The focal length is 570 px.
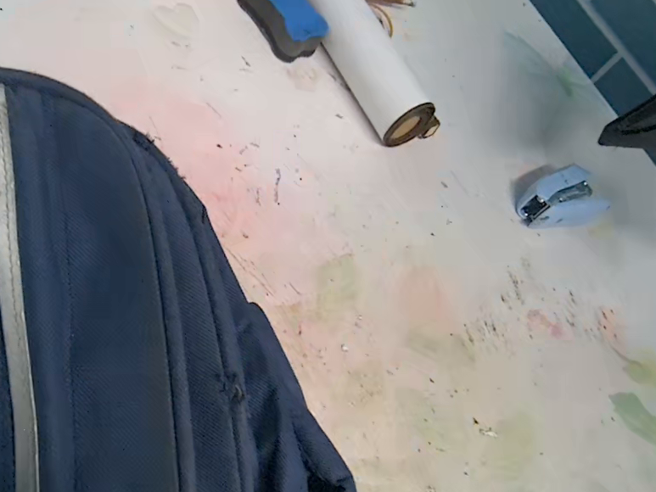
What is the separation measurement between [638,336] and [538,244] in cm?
9.3

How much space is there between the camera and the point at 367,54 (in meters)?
0.463

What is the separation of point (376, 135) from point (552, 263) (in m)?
0.159

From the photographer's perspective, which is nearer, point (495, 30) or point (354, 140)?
point (354, 140)

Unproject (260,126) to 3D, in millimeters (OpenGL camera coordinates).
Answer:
(-52, 76, -425)

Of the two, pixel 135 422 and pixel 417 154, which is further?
pixel 417 154

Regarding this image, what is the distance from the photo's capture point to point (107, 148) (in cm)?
20.5

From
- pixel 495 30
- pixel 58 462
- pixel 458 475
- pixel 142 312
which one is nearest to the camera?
pixel 58 462

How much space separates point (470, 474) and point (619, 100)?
0.485m

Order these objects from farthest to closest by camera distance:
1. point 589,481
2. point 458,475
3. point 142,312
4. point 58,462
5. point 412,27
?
point 412,27 > point 589,481 > point 458,475 > point 142,312 > point 58,462

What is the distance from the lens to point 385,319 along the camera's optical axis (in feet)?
1.278

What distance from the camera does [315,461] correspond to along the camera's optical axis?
241mm

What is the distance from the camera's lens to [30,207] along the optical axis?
0.596 feet

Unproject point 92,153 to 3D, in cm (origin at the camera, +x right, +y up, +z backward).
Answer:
(-8.6, 3.2, -20.2)

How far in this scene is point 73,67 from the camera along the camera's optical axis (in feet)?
1.210

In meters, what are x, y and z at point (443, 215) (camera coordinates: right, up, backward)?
(0.075, 0.016, -0.472)

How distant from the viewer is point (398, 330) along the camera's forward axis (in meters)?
0.391

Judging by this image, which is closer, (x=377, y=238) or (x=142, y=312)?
(x=142, y=312)

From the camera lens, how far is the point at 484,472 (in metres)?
0.367

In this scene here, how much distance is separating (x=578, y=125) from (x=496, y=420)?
32.6 cm

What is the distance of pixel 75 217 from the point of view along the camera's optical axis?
190 millimetres

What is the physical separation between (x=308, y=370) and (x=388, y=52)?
23.7 cm

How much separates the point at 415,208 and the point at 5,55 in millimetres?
300
